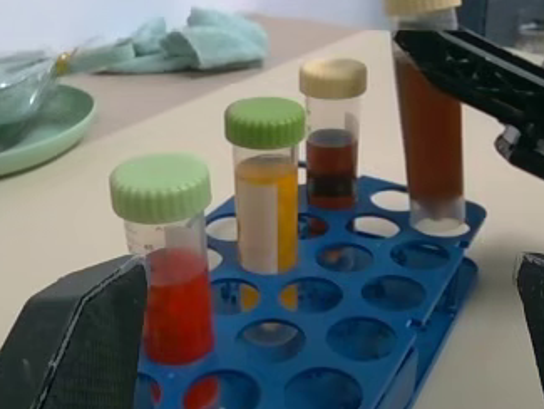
Estimate how far from the lens point (151, 196) is.
Approx. 209 mm
Estimate how far from the lens point (151, 143) is.
Approx. 554 mm
Estimate how far from the lens point (164, 287) is.
Approx. 229 mm
Estimate how far from the lens point (337, 223) is.
Approx. 334 mm
Estimate how far from the lens point (437, 72) is.
Approx. 281 mm
Estimate how far from the lens point (277, 47) is.
Approx. 815 mm
Give me the depth of point (193, 359).
Approx. 246 mm
